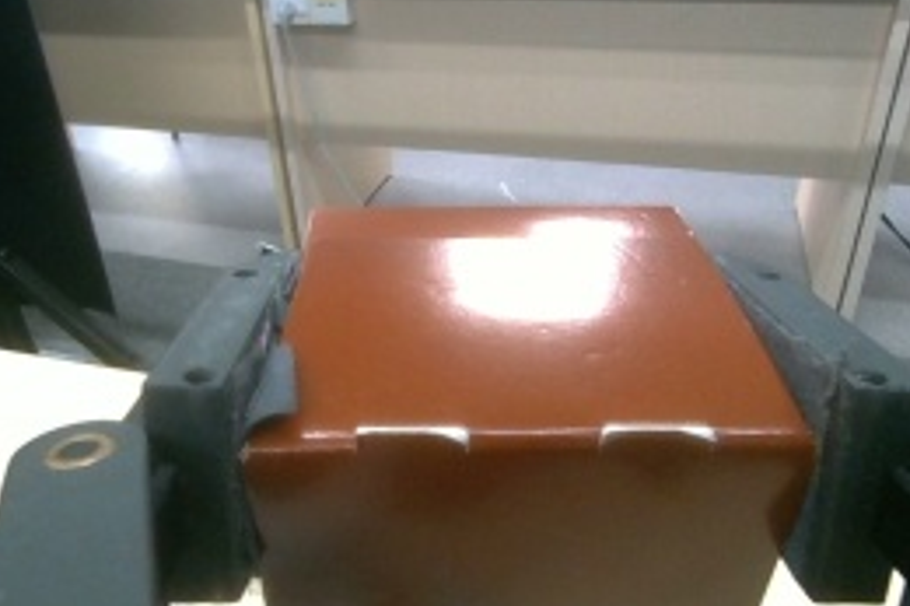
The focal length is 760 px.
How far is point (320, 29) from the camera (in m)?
1.485
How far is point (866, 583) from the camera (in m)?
0.075
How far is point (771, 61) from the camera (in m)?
1.295
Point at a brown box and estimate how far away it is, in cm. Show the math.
Location: (526, 481)
Edges: (249, 443), (806, 437)
Size in pixels = sqrt((806 - 249)**2 + (443 - 437)**2) = 557 px
Physical size ~ 5.2 cm
Depth = focal length * physical size / size in pixels = 760 * 5.2 / 557 = 7.1 cm
